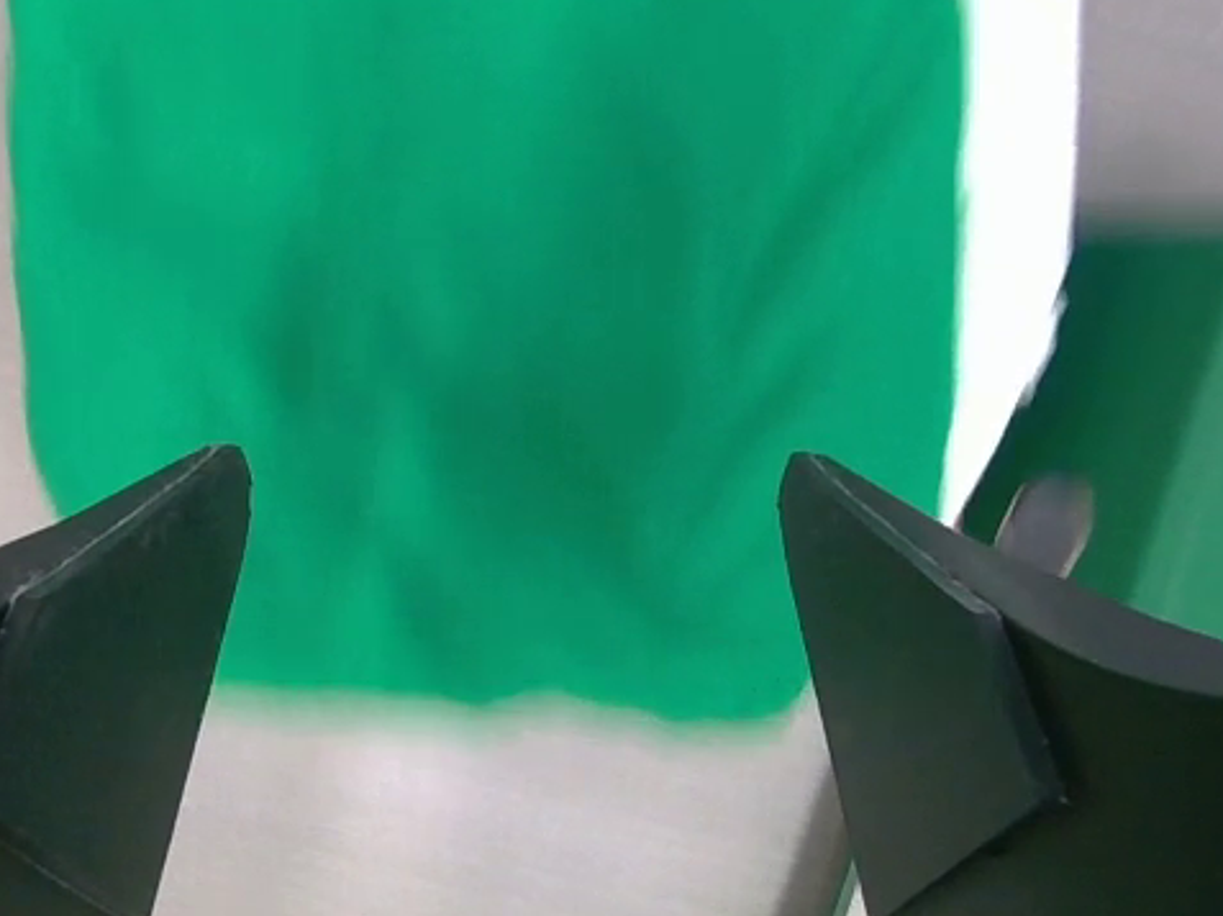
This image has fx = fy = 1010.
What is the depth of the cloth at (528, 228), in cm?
21.2
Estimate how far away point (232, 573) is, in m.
0.144
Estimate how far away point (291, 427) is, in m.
0.210
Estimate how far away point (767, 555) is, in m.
0.215
